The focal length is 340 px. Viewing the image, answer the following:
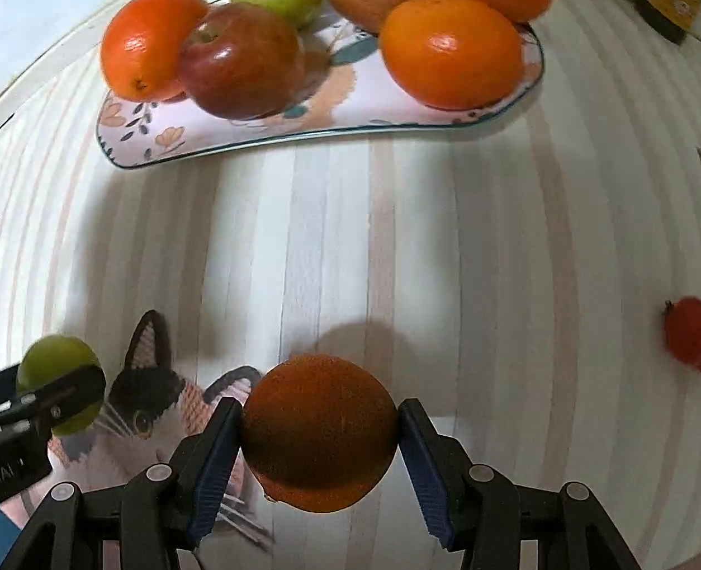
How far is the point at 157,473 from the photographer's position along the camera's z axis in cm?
6.2

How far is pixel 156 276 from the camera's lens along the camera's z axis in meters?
0.169

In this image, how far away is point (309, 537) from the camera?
130 millimetres

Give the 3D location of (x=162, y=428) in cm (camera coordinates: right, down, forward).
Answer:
(-9.9, 7.5, 15.1)

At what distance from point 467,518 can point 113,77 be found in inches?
9.75

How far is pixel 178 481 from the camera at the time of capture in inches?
2.46

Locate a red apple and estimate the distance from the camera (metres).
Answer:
[240, 57], 0.121 metres

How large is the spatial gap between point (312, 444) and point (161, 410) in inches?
4.50

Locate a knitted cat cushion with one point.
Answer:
(152, 384)

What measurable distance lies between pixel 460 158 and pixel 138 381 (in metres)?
0.204

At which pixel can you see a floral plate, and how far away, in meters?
(349, 110), 0.158 meters

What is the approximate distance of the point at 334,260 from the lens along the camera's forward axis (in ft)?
0.504

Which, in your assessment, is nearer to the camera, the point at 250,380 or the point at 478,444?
the point at 478,444

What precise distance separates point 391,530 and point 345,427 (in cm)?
8.1

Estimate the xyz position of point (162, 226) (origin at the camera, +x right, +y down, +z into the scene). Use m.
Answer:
(-0.106, -0.036, 0.175)

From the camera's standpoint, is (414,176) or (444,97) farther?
(414,176)

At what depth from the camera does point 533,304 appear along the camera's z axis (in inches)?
5.35

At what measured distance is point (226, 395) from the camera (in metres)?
0.149

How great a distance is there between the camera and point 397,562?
0.121 meters
